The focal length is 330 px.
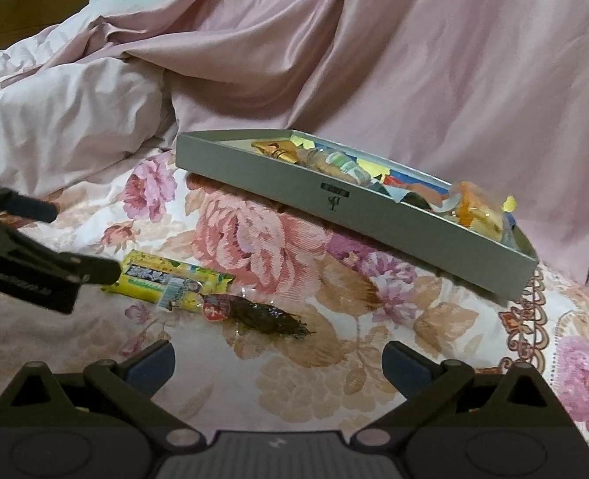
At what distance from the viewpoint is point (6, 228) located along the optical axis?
12.4 cm

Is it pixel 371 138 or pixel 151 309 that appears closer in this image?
pixel 151 309

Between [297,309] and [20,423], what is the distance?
23.0 cm

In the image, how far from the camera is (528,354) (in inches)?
7.20

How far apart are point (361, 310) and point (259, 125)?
36.9 centimetres

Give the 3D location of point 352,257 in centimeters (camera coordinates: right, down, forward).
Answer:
(4.7, 1.4, 25.7)

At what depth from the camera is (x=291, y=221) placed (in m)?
0.284

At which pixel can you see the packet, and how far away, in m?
[170, 282], 0.254 m

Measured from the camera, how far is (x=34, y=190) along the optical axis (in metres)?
0.299

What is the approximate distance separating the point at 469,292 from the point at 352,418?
0.128 m

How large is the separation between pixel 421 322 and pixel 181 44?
438 millimetres

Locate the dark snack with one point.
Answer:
(261, 316)

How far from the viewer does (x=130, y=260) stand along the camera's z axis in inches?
10.61

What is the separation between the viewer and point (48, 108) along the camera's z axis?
291mm

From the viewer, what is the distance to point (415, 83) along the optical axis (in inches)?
18.85

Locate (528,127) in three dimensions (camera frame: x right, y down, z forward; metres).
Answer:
(0.364, -0.182, 0.386)

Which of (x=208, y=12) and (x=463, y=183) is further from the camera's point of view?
(x=208, y=12)

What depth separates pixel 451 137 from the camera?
1.493ft

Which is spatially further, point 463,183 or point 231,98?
point 231,98
